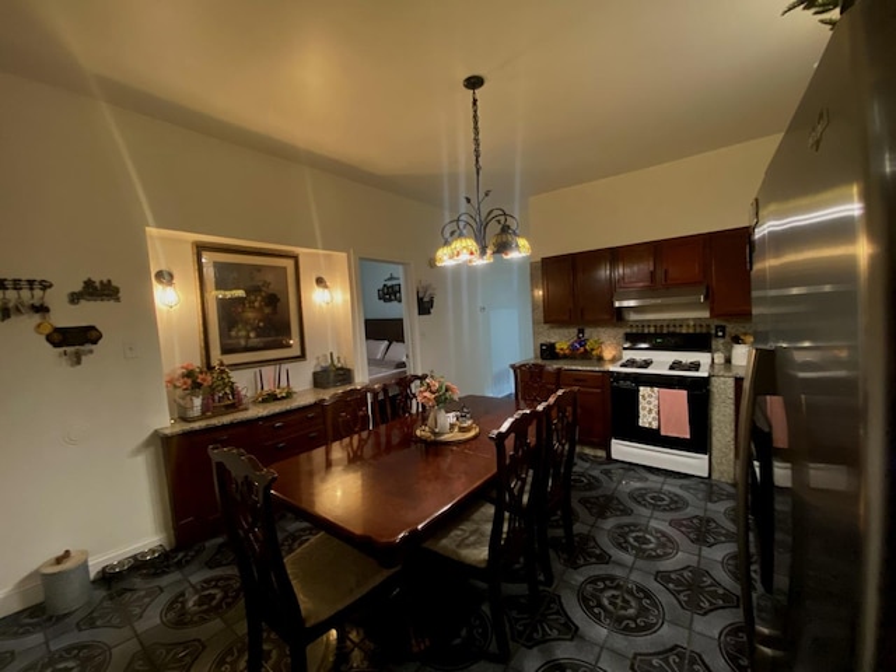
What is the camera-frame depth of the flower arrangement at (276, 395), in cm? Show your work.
Opposite edges: (254, 397), (294, 392)
True span parallel to the image plane ≈ 33.1 cm
Apparent span = √((294 - 254)² + (397 - 392)²) = 40 px
Focal length ≈ 380 px
Distance from the camera = focal length × true span / apparent span = 380 × 33.1 / 40 = 314.4 cm
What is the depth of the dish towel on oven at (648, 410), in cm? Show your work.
Opposite edges: (648, 386), (648, 428)
True span parallel to the image plane ≈ 36.5 cm
Apparent span = 428 - 386 = 42 px
Distance from the camera = focal length × true span / apparent span = 380 × 36.5 / 42 = 330.2 cm
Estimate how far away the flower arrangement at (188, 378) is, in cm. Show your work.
Opposite edges: (166, 379), (211, 377)
True span parallel to the image plane ≈ 31.6 cm
Apparent span = √((211 - 166)² + (379 - 377)²) = 45 px
Distance from the camera = focal length × true span / apparent span = 380 × 31.6 / 45 = 266.8 cm
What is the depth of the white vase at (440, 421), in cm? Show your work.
Opposite edges: (438, 407), (439, 434)
True span parallel to the image plane ≈ 15.7 cm
Apparent span = √((439 - 438)² + (434 - 407)²) = 27 px
Distance from the camera = focal length × true span / apparent span = 380 × 15.7 / 27 = 221.0 cm
